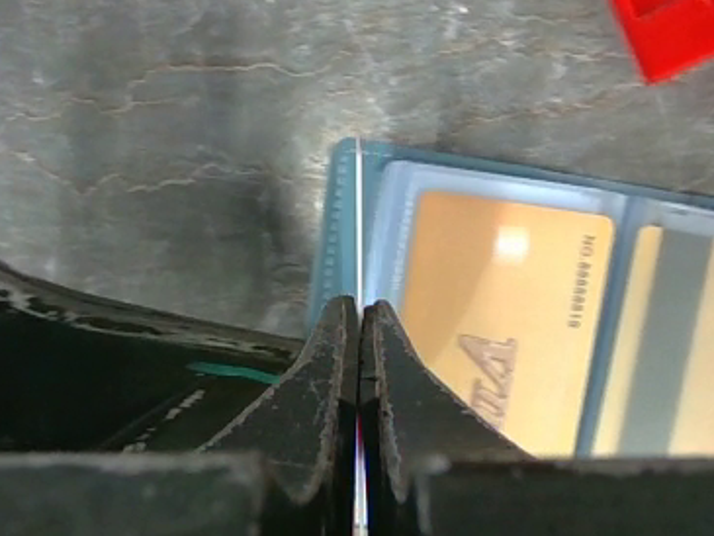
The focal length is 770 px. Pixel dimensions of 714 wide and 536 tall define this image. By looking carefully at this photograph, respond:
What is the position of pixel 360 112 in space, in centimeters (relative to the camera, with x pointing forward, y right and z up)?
(22.6, 0.1, 4.6)

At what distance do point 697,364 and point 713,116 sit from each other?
6.7 centimetres

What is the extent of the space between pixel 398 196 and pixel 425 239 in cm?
1.4

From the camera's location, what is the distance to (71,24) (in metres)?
0.24

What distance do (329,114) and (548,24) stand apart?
0.07m

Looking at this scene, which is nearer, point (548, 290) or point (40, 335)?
point (40, 335)

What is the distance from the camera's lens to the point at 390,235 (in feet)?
0.67

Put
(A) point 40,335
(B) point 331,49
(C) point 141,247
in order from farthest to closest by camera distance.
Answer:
(C) point 141,247, (B) point 331,49, (A) point 40,335

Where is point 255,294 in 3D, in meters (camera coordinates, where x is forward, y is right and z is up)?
(0.240, -0.032, -0.008)

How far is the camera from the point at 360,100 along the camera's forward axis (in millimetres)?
226

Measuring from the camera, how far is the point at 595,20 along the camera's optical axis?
208mm

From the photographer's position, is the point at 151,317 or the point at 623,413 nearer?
the point at 151,317

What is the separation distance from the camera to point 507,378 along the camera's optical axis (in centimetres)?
20.9

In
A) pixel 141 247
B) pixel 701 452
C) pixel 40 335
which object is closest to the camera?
pixel 40 335

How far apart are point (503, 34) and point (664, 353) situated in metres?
0.10

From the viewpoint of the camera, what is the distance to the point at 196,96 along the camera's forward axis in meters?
0.24

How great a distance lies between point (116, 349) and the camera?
15.8 cm

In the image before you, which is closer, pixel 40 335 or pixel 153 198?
pixel 40 335

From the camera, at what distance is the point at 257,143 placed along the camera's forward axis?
0.23m

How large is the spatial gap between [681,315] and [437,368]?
0.07 meters

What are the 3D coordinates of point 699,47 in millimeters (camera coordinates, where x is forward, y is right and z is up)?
(164, 75, 48)

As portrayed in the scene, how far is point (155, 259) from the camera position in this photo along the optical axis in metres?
0.25

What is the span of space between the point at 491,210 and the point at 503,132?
29mm
